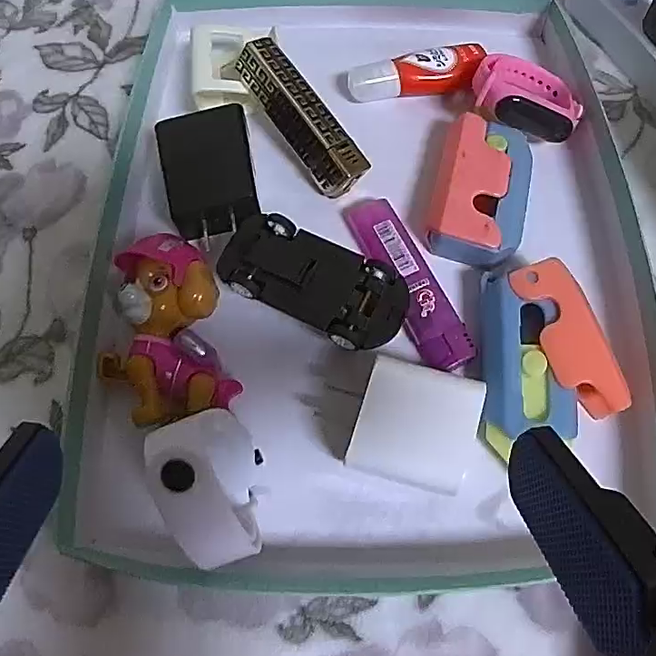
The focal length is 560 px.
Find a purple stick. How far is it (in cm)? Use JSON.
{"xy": [434, 325], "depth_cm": 21.1}
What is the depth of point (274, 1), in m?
0.297
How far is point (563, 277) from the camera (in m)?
0.204
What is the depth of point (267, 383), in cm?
21.8
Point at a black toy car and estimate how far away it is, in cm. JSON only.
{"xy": [323, 284], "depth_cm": 20.9}
